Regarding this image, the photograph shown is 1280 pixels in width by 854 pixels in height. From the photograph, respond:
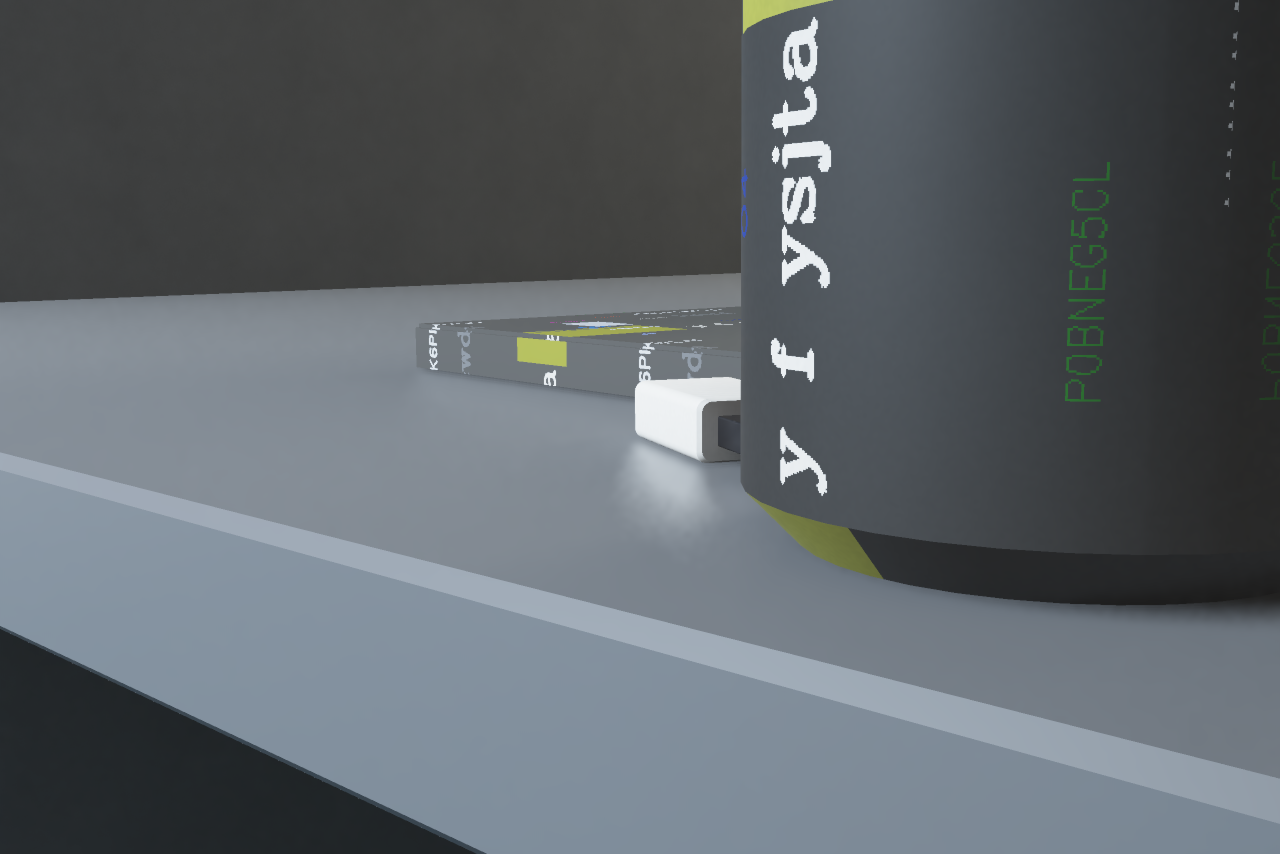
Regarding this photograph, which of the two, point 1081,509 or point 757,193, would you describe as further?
point 757,193

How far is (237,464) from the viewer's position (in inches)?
7.94

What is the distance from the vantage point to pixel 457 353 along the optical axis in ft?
1.076

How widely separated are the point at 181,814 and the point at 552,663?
77.9cm

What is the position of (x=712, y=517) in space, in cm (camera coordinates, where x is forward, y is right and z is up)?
(16.2, 0.9, -1.1)

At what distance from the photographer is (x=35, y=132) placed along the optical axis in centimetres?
72.8

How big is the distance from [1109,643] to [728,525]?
54 mm

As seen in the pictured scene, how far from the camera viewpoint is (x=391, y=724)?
14.5 cm

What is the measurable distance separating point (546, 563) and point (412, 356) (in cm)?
24.9

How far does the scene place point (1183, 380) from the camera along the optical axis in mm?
113

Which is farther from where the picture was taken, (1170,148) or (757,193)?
(757,193)

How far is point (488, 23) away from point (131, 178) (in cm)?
28.5

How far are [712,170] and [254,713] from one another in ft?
3.260

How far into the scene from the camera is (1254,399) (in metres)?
0.114

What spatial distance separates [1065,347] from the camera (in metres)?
0.114

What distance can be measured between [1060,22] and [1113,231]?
0.057 feet

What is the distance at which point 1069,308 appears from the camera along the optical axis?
0.114 metres

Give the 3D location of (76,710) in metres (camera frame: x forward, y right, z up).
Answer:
(0.773, -0.317, -0.159)

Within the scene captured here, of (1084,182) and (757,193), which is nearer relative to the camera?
(1084,182)

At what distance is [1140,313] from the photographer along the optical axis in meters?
0.113

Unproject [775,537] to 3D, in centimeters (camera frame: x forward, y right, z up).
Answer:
(15.1, 1.5, -1.2)
